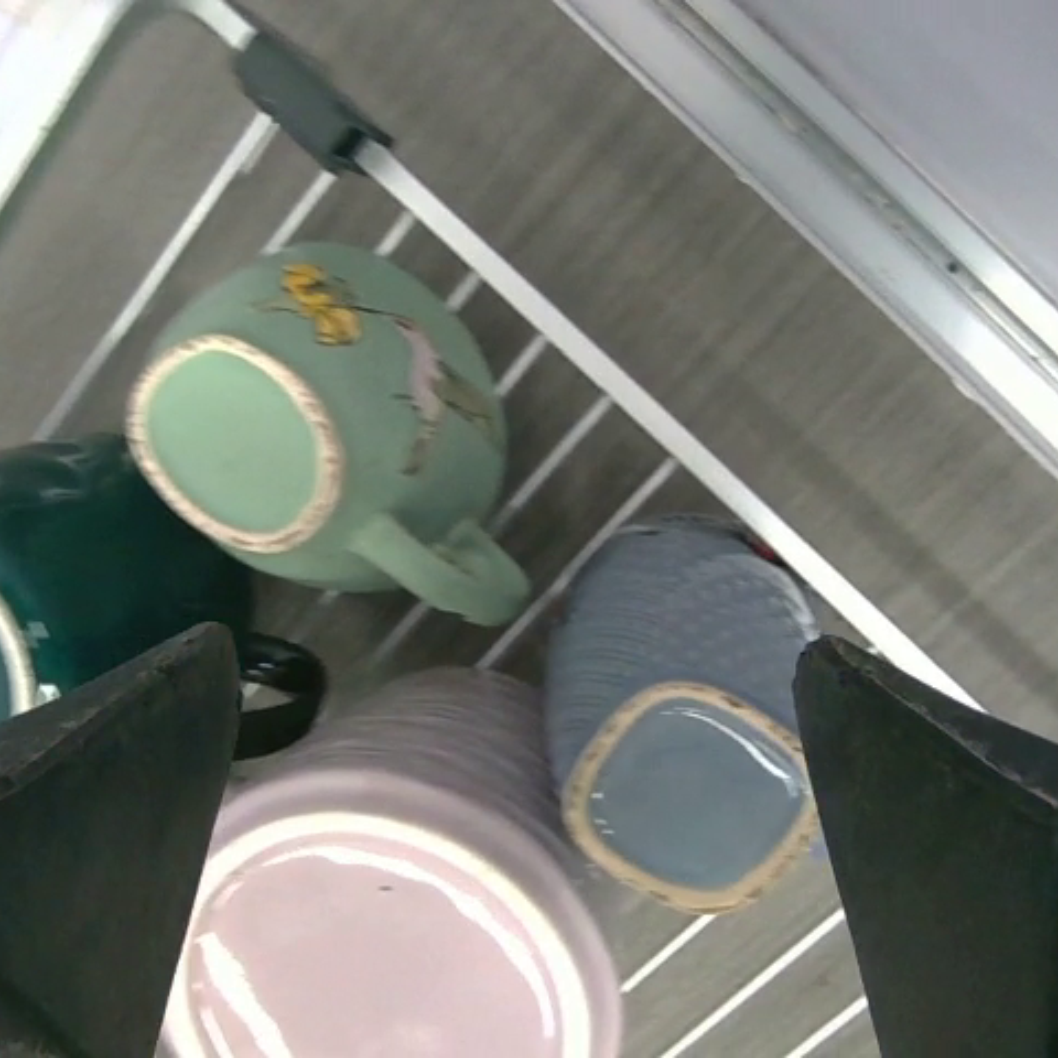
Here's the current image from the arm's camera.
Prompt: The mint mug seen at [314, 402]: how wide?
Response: about 8.8 centimeters

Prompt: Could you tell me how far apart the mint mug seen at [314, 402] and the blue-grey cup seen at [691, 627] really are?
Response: about 8.9 centimeters

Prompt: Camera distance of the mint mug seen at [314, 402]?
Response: about 19.8 centimeters

